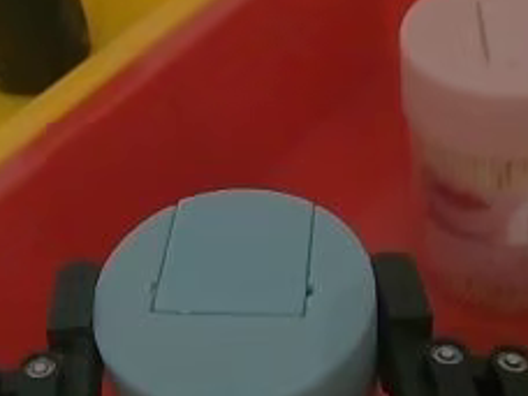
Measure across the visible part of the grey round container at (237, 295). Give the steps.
Actual size ~ 4.8 cm
Edge pixels: (96, 333), (374, 333)
Size in the image = 374 - 96 = 278 px
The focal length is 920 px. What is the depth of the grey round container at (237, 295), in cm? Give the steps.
Distance from the camera = focal length * actual size / size in the image = 920 * 4.8 / 278 = 15.9 cm
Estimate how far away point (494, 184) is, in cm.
21.4
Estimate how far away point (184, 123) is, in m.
0.262
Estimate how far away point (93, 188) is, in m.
0.242
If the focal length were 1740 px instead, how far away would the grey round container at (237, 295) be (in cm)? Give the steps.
Distance from the camera = focal length * actual size / size in the image = 1740 * 4.8 / 278 = 30.0 cm
